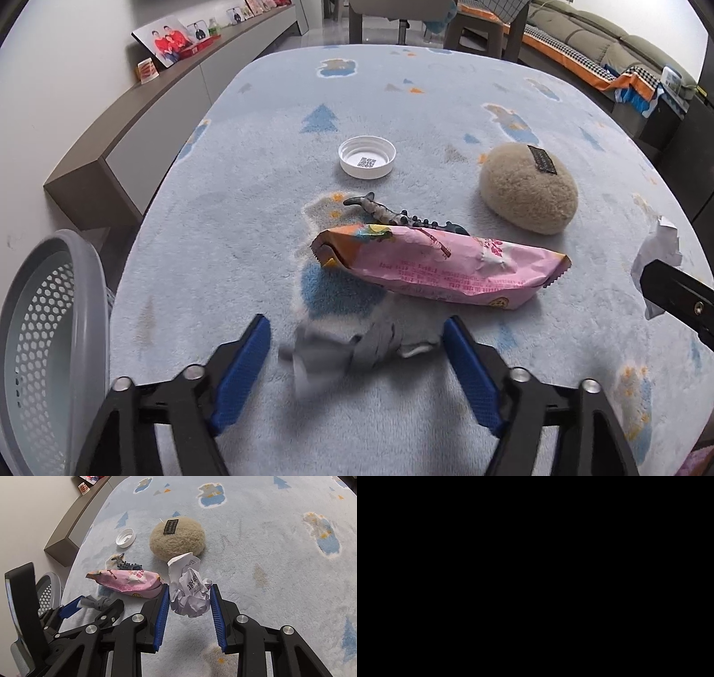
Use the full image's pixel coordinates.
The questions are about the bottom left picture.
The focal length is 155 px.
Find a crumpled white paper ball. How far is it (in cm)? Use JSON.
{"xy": [189, 591], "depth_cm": 11.4}
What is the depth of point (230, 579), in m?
0.174
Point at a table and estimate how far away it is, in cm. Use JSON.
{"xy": [277, 503], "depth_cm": 22.0}
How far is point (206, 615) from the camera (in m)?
0.158
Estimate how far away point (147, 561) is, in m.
0.228
